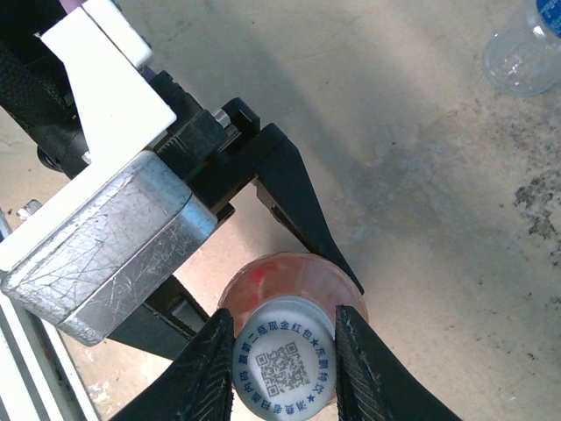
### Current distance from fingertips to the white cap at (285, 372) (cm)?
Roughly 1.2 centimetres.

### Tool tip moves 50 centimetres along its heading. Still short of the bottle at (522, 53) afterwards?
No

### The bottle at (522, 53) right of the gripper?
Yes

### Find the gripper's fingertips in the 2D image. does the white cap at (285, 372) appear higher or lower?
Lower.

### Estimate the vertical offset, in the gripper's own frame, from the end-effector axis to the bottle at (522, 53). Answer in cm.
Up: 5.8 centimetres.

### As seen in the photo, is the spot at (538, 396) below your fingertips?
Yes.

